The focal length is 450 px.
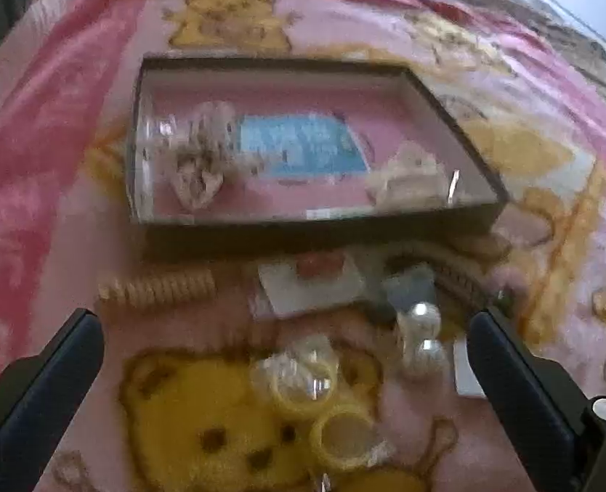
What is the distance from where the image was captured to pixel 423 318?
0.266 meters

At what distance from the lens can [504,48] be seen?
713 mm

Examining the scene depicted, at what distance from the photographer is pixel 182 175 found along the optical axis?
1.005 feet

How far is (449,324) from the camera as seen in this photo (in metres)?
0.294

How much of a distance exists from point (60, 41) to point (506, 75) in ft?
2.144

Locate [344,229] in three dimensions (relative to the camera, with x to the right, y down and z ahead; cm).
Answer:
(2.9, -1.1, 31.4)

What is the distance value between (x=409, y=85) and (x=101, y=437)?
46.0cm

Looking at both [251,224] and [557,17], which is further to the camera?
[557,17]

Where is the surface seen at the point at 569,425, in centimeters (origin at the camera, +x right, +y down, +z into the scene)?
(5.0, 3.5, 6.9)

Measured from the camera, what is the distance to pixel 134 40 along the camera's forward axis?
478 mm

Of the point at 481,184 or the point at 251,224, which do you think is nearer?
the point at 251,224

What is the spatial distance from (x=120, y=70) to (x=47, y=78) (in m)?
0.085

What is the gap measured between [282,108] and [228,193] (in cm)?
13.9

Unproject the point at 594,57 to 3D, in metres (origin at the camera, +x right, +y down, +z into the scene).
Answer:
(0.753, -0.451, 0.891)

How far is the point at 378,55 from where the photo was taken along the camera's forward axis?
1.865 feet

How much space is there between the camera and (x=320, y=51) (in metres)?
0.537

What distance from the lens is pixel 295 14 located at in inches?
24.14

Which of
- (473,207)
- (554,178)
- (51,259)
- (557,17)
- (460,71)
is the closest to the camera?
(51,259)

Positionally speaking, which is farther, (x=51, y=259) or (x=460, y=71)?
(x=460, y=71)

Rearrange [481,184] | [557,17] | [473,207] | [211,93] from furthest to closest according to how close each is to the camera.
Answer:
[557,17]
[211,93]
[481,184]
[473,207]

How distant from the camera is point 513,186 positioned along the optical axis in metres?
0.437

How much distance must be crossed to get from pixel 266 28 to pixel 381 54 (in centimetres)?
16.4

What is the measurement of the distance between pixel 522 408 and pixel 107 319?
23.9 centimetres
